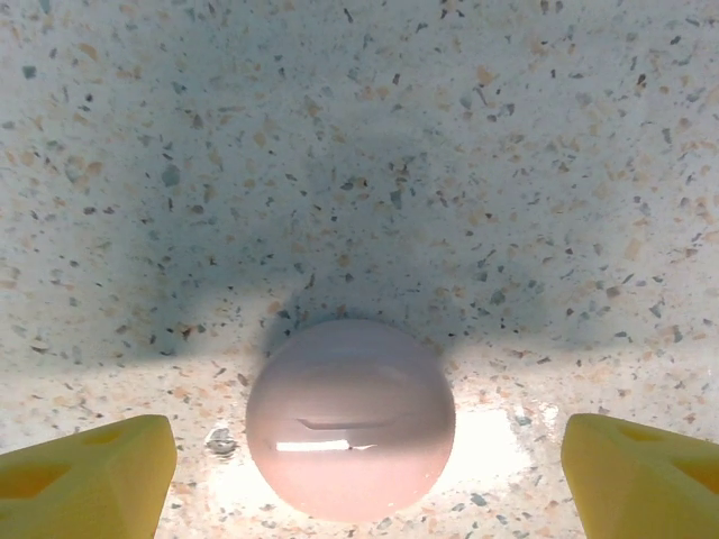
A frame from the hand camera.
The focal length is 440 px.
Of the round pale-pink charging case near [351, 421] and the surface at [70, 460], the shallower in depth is the surface at [70, 460].
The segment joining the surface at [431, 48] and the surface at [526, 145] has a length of 3.1cm.
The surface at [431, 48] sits 10.0cm from the camera.
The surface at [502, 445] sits 11.9cm from the camera.
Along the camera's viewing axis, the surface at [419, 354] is 10.6cm out.
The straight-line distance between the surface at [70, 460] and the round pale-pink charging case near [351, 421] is 5.4cm.
